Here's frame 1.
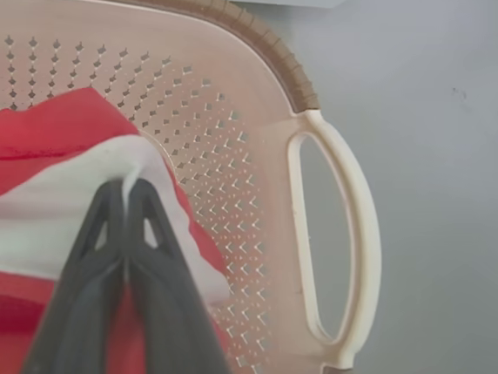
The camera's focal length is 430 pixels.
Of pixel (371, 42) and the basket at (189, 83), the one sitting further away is pixel (371, 42).
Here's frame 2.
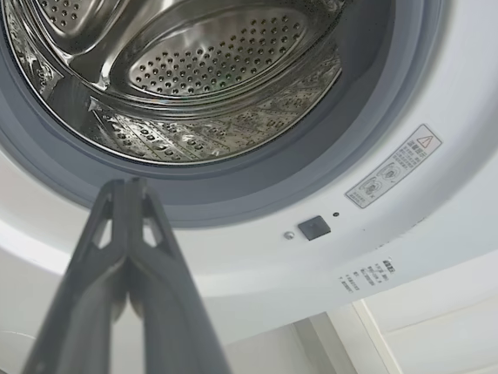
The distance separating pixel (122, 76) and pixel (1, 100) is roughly 42.1 cm.
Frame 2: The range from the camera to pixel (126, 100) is 72.5 cm.
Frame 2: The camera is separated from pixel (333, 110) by 38.4 cm.
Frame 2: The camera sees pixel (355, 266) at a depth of 42.8 cm.
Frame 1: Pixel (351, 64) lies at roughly 44.5 cm from the camera.
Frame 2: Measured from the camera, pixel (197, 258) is 43.5 cm away.
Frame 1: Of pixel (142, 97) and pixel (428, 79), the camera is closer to pixel (142, 97).
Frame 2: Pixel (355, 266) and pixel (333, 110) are 14.5 cm apart.
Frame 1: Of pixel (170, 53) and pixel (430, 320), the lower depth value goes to pixel (170, 53).
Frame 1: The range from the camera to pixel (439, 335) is 45.1 cm.
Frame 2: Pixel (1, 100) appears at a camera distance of 30.7 cm.
